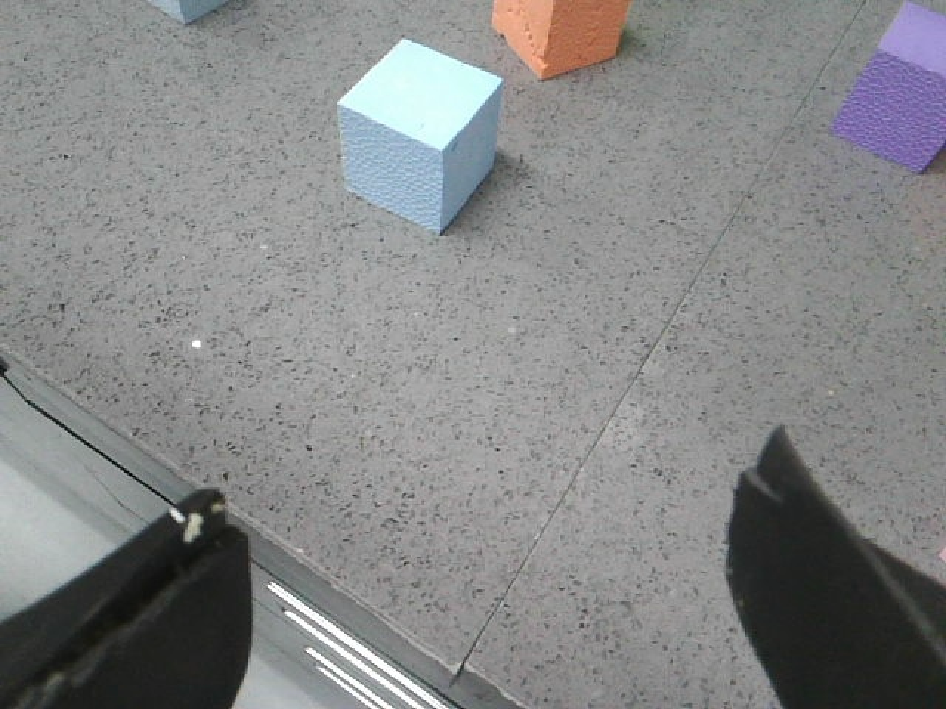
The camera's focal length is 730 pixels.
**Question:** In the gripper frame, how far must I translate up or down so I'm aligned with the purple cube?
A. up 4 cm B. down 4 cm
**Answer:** A. up 4 cm

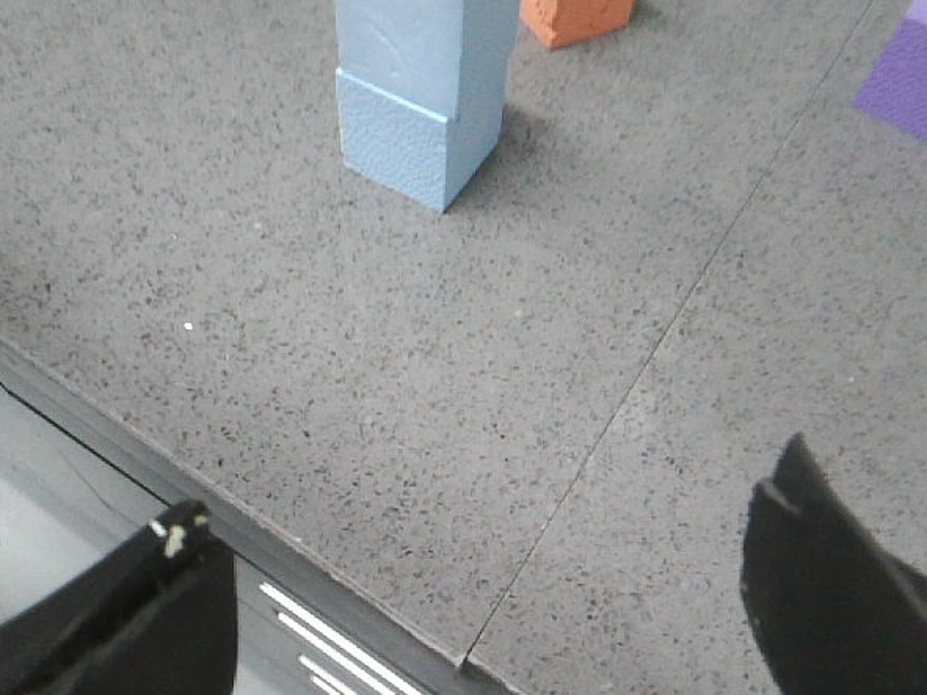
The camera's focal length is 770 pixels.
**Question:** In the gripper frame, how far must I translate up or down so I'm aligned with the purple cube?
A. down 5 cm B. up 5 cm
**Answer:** B. up 5 cm

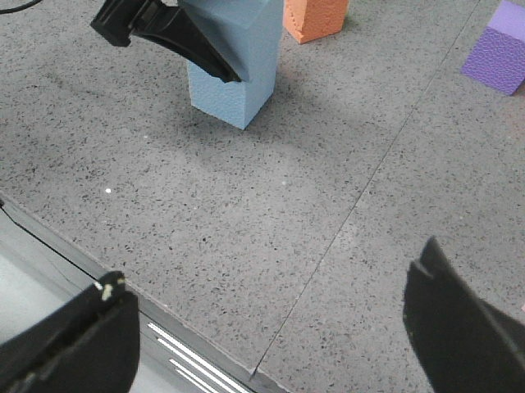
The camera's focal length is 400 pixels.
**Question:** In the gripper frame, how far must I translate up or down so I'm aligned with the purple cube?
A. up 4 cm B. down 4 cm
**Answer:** A. up 4 cm

